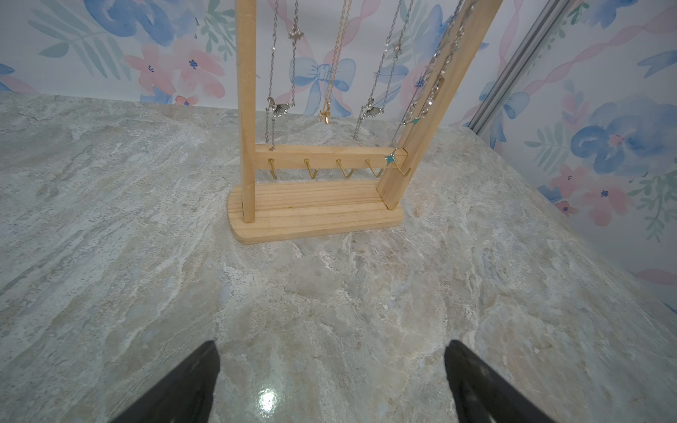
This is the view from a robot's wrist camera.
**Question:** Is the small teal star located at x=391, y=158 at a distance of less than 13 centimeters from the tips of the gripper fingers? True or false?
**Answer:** false

